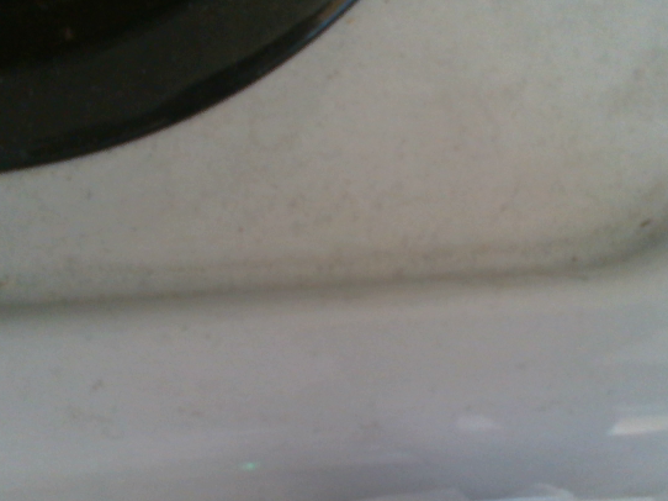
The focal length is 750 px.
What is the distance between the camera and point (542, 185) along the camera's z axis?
118 mm

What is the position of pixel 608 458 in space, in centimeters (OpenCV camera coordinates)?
(4.1, 3.1, 11.3)

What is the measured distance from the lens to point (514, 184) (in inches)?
4.64

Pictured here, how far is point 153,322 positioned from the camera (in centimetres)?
10.8

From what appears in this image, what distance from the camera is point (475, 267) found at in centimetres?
11.7

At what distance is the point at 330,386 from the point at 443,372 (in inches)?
0.64

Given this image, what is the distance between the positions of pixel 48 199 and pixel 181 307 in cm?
2.8

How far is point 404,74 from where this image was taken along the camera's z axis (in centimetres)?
11.7

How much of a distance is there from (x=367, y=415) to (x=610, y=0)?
0.073 metres

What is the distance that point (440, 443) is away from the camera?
10.9 cm

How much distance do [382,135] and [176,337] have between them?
0.044 metres

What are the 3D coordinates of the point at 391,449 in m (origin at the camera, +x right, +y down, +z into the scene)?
(0.008, 0.029, 0.109)

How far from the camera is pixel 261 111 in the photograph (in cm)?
11.7

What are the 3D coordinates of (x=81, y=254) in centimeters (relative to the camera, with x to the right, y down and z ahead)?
(-3.9, 0.1, 11.6)

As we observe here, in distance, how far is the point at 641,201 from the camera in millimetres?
118

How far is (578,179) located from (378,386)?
0.149ft

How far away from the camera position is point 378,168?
117 millimetres
